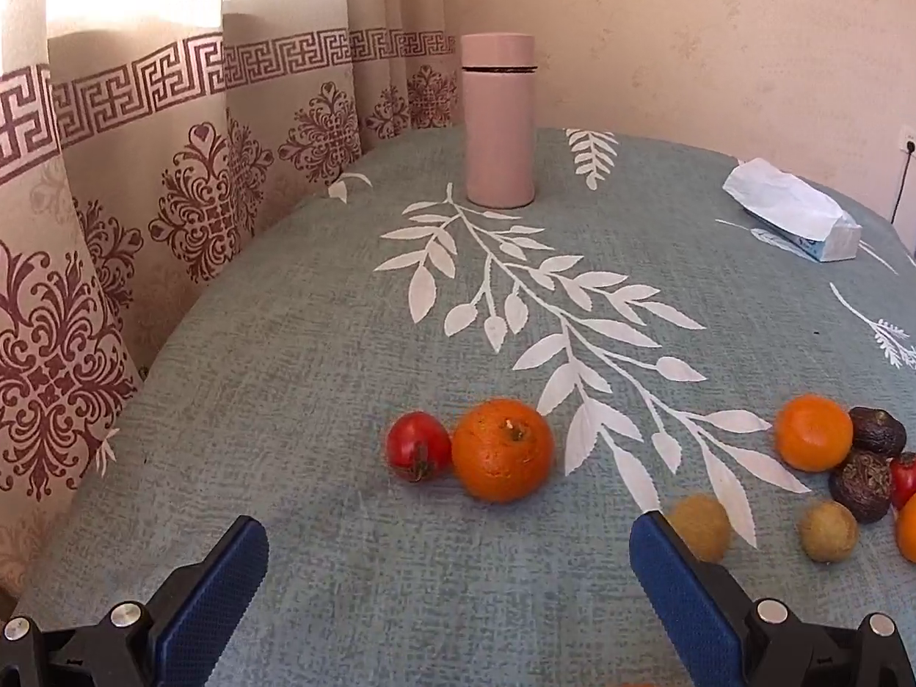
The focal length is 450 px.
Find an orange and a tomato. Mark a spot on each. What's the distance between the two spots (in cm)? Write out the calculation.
Orange: pixel (503, 448), depth ≈ 15.6 cm
Tomato: pixel (417, 446), depth ≈ 16.5 cm
Gap across the image ≈ 3.0 cm
Depth gap = 16.5 - 15.6 = 0.9 cm
Distance = √(gap across the image² + depth gap²) = √(3.0² + 0.9²) = 3.1 cm
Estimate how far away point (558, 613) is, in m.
0.135
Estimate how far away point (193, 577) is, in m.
0.077
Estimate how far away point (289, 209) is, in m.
0.496
